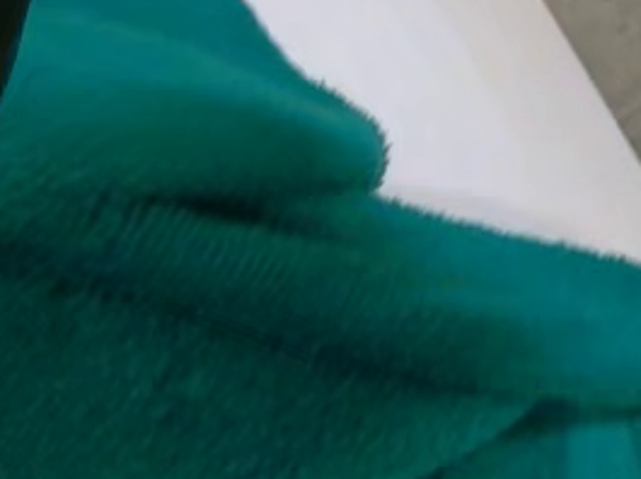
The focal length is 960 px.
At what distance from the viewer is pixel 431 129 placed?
43.7 cm

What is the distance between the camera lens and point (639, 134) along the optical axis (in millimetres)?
627

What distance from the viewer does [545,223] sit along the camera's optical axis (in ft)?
1.53

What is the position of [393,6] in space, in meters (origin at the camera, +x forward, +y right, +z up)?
(0.481, 0.037, 0.117)

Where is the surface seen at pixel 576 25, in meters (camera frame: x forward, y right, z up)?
(0.661, 0.182, 0.152)

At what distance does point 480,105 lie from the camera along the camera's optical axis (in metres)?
0.49

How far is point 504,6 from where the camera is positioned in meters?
0.61

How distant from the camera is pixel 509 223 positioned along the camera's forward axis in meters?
0.44

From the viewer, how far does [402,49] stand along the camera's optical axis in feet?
1.52

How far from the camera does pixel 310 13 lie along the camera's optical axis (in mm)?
418

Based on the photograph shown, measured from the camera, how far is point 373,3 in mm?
466

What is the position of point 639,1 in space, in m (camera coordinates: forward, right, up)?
(0.629, 0.217, 0.162)
